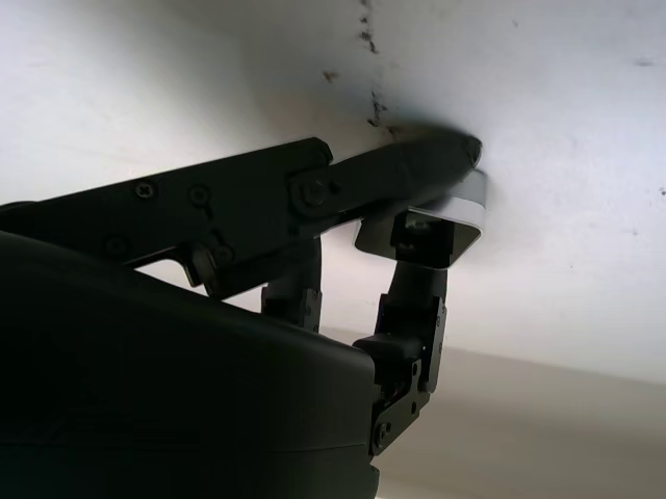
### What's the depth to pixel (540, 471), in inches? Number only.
22.3

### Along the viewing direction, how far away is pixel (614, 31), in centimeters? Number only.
8.9

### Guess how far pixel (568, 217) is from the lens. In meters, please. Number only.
0.170

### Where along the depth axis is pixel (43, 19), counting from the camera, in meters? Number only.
0.116

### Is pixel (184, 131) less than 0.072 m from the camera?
No.

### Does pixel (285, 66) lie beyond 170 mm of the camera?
No.

